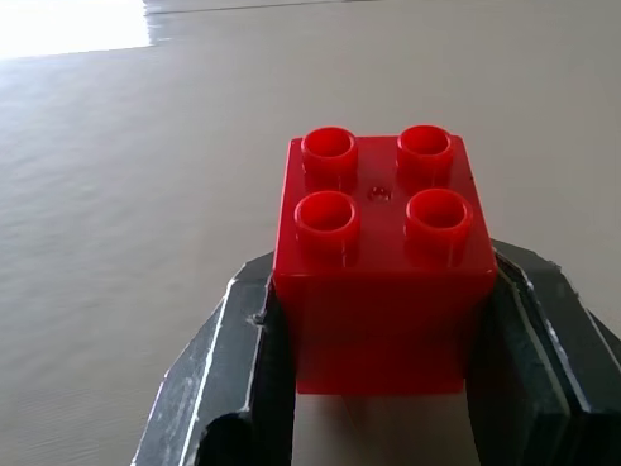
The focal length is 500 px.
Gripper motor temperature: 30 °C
Q: So how far away from us is the red cube at <382, 246> in this picture (cm)?
A: 7.2
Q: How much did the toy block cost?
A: Can't tell from the photo.
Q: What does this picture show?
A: A red toy block with four round studs on top sits between two dark gripper fingers, above a plain greyish surface.
Q: Give me the direct distance from the surface at <429, 232> to the red cube at <382, 246>. Give it in cm.
A: 0.8
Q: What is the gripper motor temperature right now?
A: The gripper motor temperature is 30 °C.
